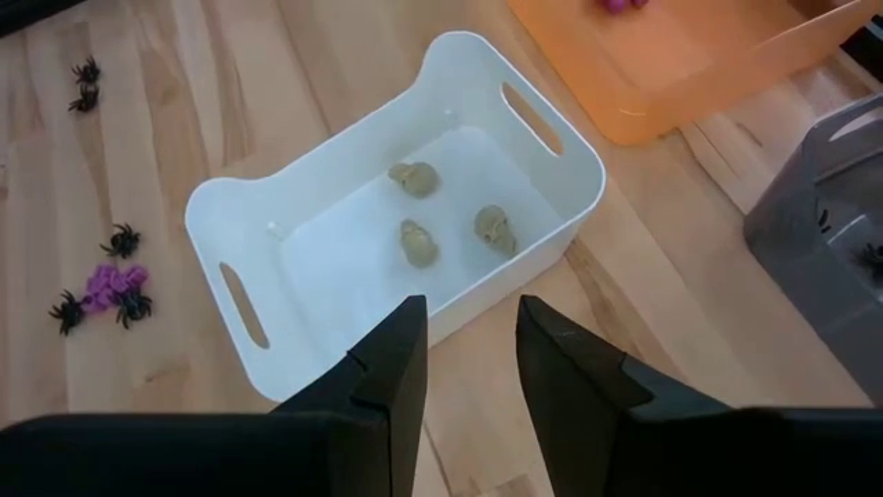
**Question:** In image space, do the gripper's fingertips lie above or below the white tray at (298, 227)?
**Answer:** In the frame, the gripper's fingertips are below the white tray at (298, 227).

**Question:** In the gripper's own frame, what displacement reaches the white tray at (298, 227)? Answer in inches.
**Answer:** You'd move 4.3 inches to the left, 1.7 inches down and 8.0 inches forward.

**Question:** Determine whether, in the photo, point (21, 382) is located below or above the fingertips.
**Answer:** Point (21, 382) appears below the fingertips in the photo.

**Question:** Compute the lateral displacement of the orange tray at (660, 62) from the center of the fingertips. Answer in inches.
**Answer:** Looks like 5.9 inches to the right.

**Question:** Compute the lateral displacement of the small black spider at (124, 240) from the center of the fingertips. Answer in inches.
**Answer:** Looks like 9.8 inches to the left.

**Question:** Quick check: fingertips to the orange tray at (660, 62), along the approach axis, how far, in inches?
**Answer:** Still 9.9 inches.

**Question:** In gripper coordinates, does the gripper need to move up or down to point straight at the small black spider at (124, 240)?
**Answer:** It's down in the gripper's frame.

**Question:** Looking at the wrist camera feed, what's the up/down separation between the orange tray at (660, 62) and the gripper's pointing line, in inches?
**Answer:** The orange tray at (660, 62) is 2.6 inches up.

